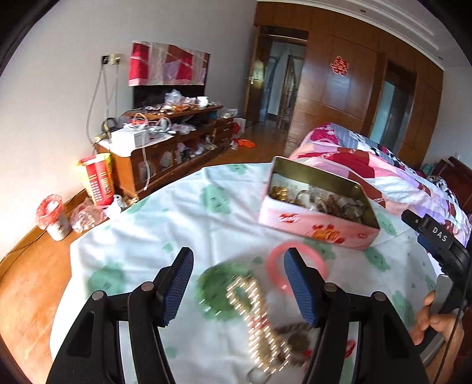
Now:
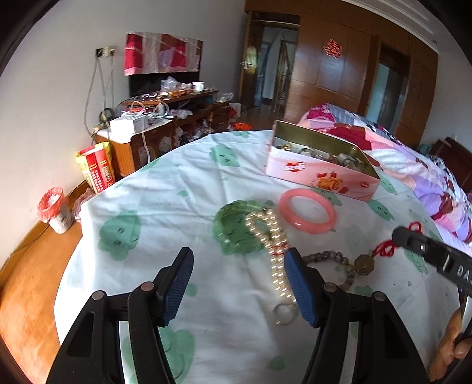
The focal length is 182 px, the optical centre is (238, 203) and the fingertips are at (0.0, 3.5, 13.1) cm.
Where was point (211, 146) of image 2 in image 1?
[204, 186]
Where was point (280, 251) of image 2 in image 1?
[258, 325]
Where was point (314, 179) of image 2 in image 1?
[309, 230]
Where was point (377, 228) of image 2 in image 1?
[369, 283]
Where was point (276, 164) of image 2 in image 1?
[269, 215]
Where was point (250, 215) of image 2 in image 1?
[233, 283]
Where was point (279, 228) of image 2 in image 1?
[261, 301]
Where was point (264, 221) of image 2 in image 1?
[246, 292]
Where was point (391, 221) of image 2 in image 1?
[386, 272]
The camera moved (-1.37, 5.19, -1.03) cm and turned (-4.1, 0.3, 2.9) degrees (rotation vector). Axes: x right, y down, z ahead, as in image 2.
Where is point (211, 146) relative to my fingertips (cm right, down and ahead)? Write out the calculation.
Match in image 1: (204, 186)
Lens distortion: small
With the camera's turn undone = (204, 186) rotated by (4.1, -0.3, -2.9) degrees = (202, 175)
Shift in y = 175 - 146 = 29 px
Pixels from centre = 175 - 203 = -28 px
Depth = (focal length * move down - pixels from centre * move ahead) / shift = (182 * 5.19 - (-28) * (-1.03)) / 29 = (944.58 - 28.84) / 29 = 915.74 / 29 = 31.6 cm
Right of the camera: about -4.7 cm
Down from the camera: about -10.3 cm
Offset = (right, down, depth) - fingertips = (-4.7, -10.3, 31.6) - (0.0, 3.5, 13.1) = (-4.7, -13.8, 18.5) cm
Between the fingers? no
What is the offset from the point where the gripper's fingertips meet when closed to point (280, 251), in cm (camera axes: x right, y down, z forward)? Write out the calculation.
Match in image 1: (258, 325)
Lens distortion: too large to triangulate
Depth by eye: about 14.5 cm
Right of the camera: about 3.5 cm
Down from the camera: about 4.0 cm
Offset = (right, down, depth) - fingertips = (3.5, 4.0, 14.5) - (0.0, 3.5, 13.1) = (3.5, 0.5, 1.4) cm
Between the fingers? maybe
